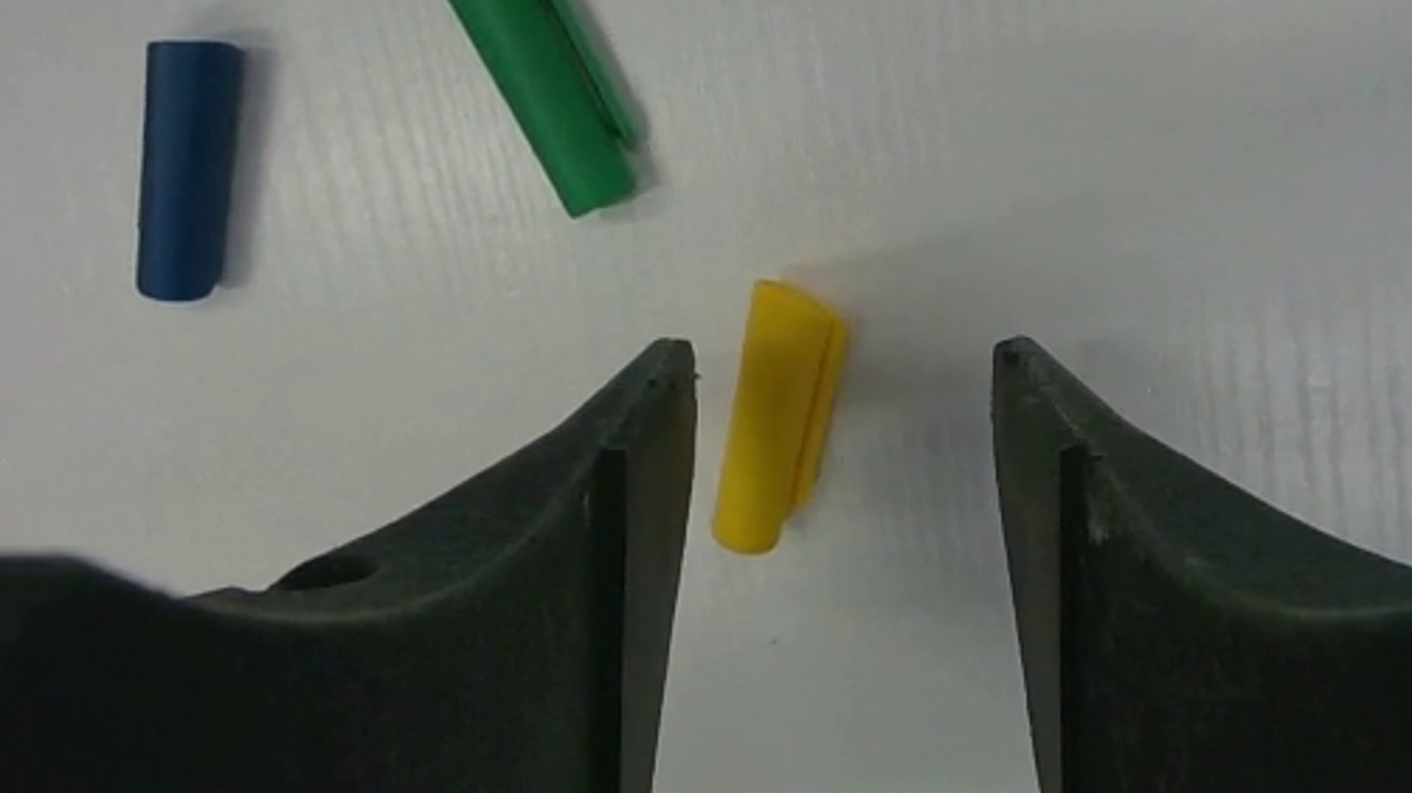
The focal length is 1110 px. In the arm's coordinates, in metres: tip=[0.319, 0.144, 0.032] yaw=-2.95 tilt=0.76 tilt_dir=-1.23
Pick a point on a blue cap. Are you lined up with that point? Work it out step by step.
Blue cap: at (187, 170)
Spot straight below the gripper: (861, 331)
Error right in the image ≈ -0.103 m
Error up in the image ≈ 0.025 m
Image right, in the arm's axes = (cos(yaw), sin(yaw)) = (cos(-2.95), sin(-2.95)) = (-0.982, -0.190)
Image up, in the arm's axes = (-sin(yaw), cos(yaw)) = (0.190, -0.982)
Move = error right * image right + error up * image up = -0.103 * (-0.982, -0.190) + 0.025 * (0.190, -0.982) = (0.106, -0.005) m
Target = tip + move = (0.319, 0.144) + (0.106, -0.005) = (0.425, 0.139) m
Distance to move = sqrt(0.106^2 + (-0.005)^2) = 0.106 m
Lined up (within 0.02 m)? 0.106 >= 0.02, so no
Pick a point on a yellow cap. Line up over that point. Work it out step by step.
Yellow cap: at (777, 414)
Spot straight below the gripper: (861, 331)
Error right in the image ≈ -0.012 m
Error up in the image ≈ -0.012 m
Image right, in the arm's axes = (cos(yaw), sin(yaw)) = (cos(-2.95), sin(-2.95)) = (-0.982, -0.190)
Image up, in the arm's axes = (-sin(yaw), cos(yaw)) = (0.190, -0.982)
Move = error right * image right + error up * image up = -0.012 * (-0.982, -0.190) + (-0.012) * (0.190, -0.982) = (0.010, 0.014) m
Target = tip + move = (0.319, 0.144) + (0.010, 0.014) = (0.329, 0.158) m
Distance to move = sqrt(0.010^2 + 0.014^2) = 0.017 m
Lined up to begin with (within 0.02 m)? 0.017 < 0.02, so yes
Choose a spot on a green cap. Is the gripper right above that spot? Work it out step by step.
Green cap: at (538, 77)
Spot straight below the gripper: (861, 331)
Error right in the image ≈ -0.046 m
Error up in the image ≈ 0.038 m
Image right, in the arm's axes = (cos(yaw), sin(yaw)) = (cos(-2.95), sin(-2.95)) = (-0.982, -0.190)
Image up, in the arm's axes = (-sin(yaw), cos(yaw)) = (0.190, -0.982)
Move = error right * image right + error up * image up = -0.046 * (-0.982, -0.190) + 0.038 * (0.190, -0.982) = (0.052, -0.029) m
Target = tip + move = (0.319, 0.144) + (0.052, -0.029) = (0.371, 0.115) m
Distance to move = sqrt(0.052^2 + (-0.029)^2) = 0.060 m
Lined up (within 0.02 m)? 0.060 >= 0.02, so no
